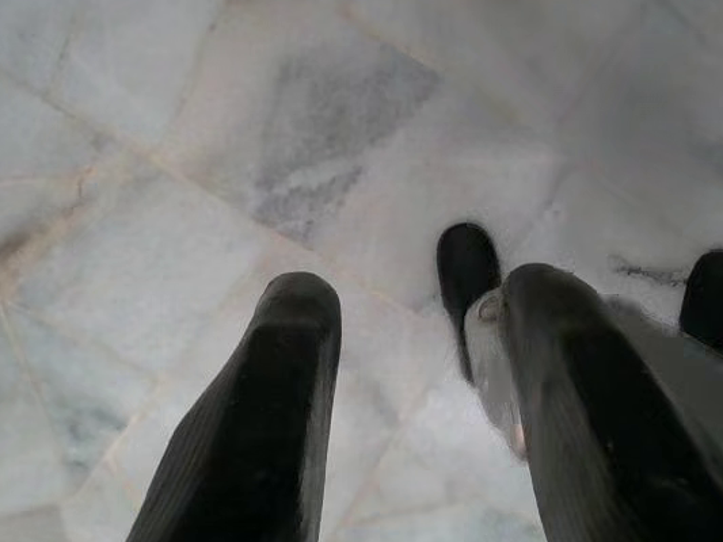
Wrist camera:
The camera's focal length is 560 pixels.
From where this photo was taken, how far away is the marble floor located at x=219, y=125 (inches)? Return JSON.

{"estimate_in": 25.0}

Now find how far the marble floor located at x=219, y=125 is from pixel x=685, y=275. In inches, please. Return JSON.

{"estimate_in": 22.1}

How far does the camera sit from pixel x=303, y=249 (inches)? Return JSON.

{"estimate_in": 25.3}

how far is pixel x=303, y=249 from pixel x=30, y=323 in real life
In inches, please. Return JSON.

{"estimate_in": 13.8}

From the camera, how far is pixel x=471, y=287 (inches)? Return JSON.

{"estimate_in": 23.4}

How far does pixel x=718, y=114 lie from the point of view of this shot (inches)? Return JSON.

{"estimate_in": 23.2}

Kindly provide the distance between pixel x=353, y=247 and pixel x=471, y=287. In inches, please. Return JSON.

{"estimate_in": 5.7}

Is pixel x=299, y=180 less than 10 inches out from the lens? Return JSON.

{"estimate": false}

